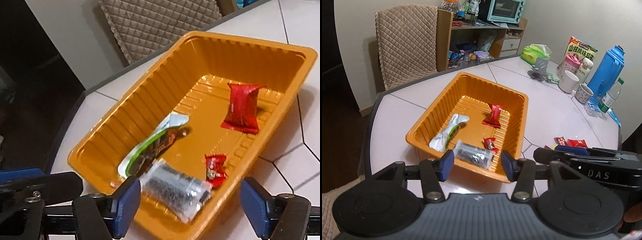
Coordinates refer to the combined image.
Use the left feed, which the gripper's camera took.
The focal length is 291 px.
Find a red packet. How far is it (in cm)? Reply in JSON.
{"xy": [243, 107], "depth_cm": 35.3}
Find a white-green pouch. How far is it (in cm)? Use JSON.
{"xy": [154, 146], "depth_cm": 37.1}
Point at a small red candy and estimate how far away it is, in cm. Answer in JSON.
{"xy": [216, 165], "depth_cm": 32.2}
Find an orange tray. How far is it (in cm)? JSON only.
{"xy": [303, 62], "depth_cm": 31.9}
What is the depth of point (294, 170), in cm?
30.5
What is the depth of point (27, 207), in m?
0.080
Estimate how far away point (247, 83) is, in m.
0.423
